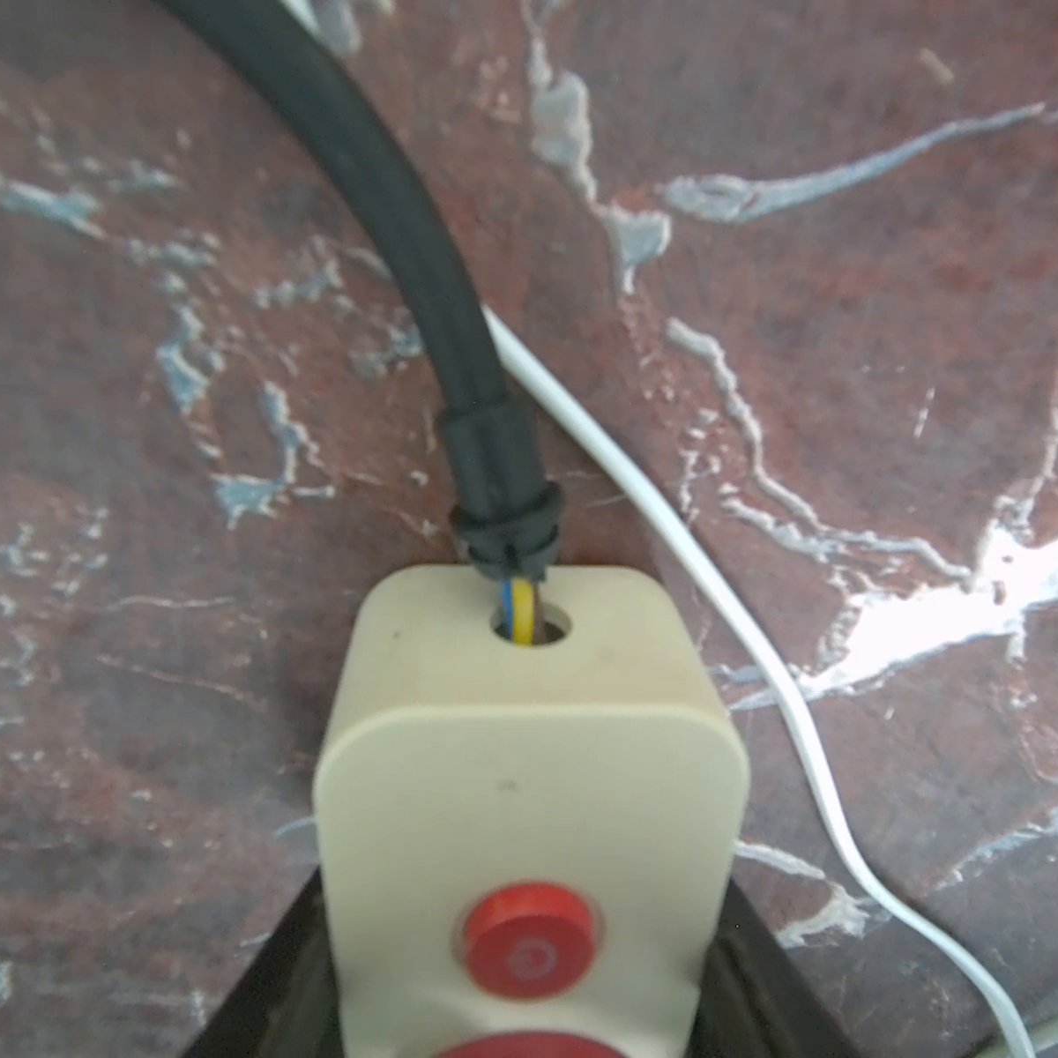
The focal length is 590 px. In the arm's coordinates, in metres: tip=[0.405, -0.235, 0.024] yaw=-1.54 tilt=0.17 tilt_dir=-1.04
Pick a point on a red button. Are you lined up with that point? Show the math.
Red button: pixel (526, 935)
Spot straight below the gripper: (515, 862)
Gap right in the picture ~ -0.002 m
Gap up in the picture ~ 0.019 m, ignoring height (the point only appears below the landing spot because of the viewpoint)
Picture right, in the arm's axes = (cos(yaw), sin(yaw)) = (cos(-1.54), sin(-1.54)) = (0.031, -1.000)
Picture up, in the arm's axes = (-sin(yaw), cos(yaw)) = (1.000, 0.031)
Move = gap right * picture right + gap up * picture up = -0.002 * (0.031, -1.000) + 0.019 * (1.000, 0.031) = (0.019, 0.003) m
Goal = tip + move = (0.405, -0.235) + (0.019, 0.003) = (0.424, -0.232) m
Distance to move = sqrt(0.019**2 + 0.003**2) = 0.019 m
Lined up (within 0.02 m)? 0.019 < 0.02, so yes
